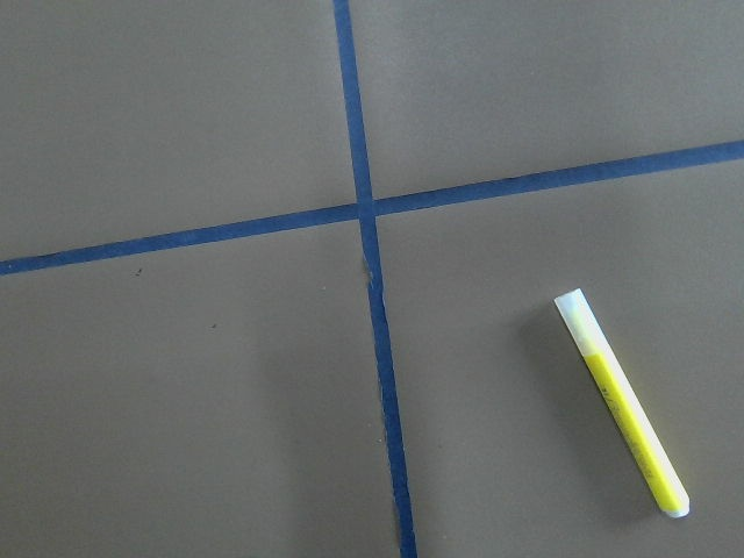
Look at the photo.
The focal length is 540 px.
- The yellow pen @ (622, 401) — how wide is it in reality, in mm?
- 16 millimeters
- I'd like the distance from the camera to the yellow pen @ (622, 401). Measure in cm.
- 29.4 centimeters
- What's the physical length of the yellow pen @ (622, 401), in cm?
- 13.3 centimeters
